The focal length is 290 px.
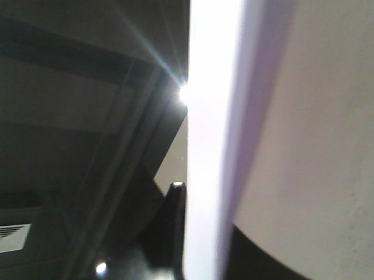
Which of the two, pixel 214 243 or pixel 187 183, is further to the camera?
pixel 187 183

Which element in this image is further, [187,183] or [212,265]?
[187,183]

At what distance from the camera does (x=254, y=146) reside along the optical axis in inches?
23.50

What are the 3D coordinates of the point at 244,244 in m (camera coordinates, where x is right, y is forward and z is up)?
(0.015, 0.074, -0.029)

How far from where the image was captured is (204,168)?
0.261ft

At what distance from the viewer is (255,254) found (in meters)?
0.07

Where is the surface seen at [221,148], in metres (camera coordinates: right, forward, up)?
(0.009, 0.077, -0.005)

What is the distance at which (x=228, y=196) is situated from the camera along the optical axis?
0.08m

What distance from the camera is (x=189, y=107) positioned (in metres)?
0.08

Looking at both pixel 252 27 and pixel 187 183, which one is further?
pixel 187 183

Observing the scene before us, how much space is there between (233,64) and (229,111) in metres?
0.01

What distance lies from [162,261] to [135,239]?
1.5cm

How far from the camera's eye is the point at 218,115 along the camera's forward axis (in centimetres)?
7.4

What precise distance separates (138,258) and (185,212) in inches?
1.15

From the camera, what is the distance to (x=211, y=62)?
0.243 feet

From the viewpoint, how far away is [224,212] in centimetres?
9.3

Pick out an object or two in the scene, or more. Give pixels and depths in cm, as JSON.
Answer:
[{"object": "paper", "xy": [210, 146], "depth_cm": 7.8}]

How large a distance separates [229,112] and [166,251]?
0.125ft
